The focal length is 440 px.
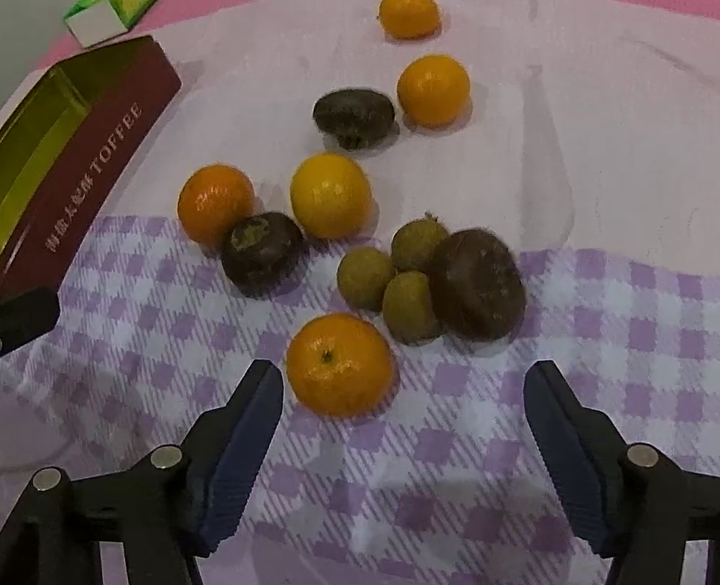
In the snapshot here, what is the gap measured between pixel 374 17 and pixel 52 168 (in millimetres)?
250

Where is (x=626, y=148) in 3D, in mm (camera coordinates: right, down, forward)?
(134, -71, 186)

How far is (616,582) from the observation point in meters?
0.046

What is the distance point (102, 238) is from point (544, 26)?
0.324 meters

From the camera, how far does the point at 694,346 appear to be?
5.59 inches

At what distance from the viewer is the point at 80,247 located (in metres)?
0.257

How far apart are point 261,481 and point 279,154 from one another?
0.171m

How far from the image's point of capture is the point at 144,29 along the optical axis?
40.3 cm

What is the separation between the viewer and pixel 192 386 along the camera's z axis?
0.190m

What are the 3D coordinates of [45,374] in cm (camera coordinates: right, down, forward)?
(-19.1, 5.4, 21.7)

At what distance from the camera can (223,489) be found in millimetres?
79

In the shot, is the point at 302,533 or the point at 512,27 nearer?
the point at 302,533

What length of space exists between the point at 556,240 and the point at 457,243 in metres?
0.056

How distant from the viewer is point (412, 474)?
15.4 centimetres

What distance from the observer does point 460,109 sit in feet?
0.690

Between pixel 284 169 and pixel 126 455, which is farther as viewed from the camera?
pixel 284 169

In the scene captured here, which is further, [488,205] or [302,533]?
[488,205]
